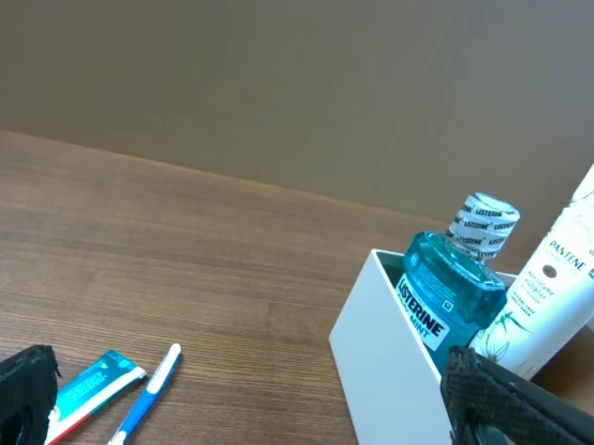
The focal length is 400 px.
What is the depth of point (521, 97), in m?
0.565
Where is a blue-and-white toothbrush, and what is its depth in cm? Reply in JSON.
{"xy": [170, 362], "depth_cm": 28.6}
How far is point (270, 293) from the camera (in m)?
0.400
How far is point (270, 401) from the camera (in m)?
0.292
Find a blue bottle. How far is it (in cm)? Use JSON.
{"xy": [451, 288], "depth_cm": 25.4}
